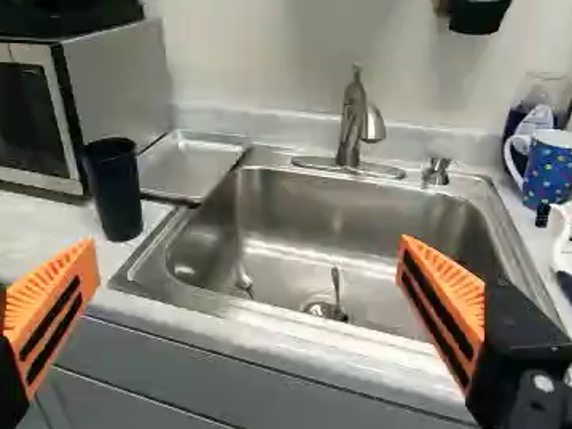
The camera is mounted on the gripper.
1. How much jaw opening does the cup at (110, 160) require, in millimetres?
around 77 mm
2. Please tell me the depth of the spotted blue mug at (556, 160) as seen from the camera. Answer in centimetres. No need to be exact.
around 68 cm
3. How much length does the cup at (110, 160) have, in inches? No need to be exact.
around 7 in
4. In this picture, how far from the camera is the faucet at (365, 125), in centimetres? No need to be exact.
around 66 cm
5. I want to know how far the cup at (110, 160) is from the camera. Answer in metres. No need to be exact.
around 0.60 m
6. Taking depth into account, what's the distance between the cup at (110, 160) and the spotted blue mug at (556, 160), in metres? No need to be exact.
around 0.77 m
